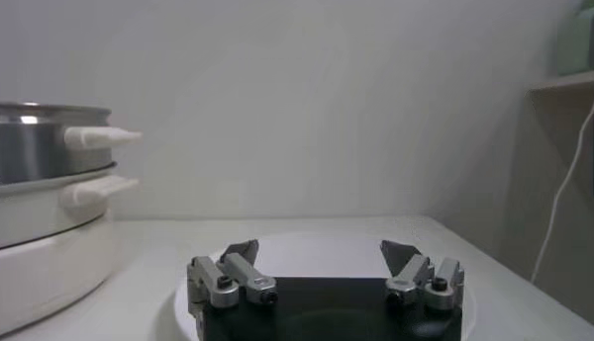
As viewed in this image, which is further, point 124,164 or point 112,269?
point 124,164

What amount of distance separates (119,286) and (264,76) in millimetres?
450

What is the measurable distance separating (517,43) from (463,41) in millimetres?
118

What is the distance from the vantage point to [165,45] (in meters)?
0.654

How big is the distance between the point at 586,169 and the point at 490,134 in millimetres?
240

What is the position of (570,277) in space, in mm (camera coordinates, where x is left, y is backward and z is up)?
(-658, -755, -257)

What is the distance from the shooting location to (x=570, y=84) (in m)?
0.586

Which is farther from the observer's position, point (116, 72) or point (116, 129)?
point (116, 72)

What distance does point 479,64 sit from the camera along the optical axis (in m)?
0.673

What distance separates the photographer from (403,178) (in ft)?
2.321

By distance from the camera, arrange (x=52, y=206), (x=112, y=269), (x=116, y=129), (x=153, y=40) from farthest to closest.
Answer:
(x=153, y=40) > (x=112, y=269) > (x=116, y=129) > (x=52, y=206)

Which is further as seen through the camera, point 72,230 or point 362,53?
point 362,53

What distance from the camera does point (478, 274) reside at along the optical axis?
1.425 ft

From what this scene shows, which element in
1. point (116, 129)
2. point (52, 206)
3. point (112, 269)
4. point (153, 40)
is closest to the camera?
point (52, 206)

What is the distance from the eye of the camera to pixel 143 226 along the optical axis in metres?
0.659

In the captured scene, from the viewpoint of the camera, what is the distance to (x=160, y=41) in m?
0.652

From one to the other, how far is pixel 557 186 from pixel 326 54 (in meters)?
0.609

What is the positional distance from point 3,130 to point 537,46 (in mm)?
892

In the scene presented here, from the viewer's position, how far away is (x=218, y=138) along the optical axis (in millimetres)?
683

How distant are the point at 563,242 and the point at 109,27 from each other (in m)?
1.108

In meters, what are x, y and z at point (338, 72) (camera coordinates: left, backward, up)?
(-0.085, -0.667, 0.202)

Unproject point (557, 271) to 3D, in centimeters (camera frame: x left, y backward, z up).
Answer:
(-62.8, -75.6, -24.3)

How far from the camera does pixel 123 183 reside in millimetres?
405
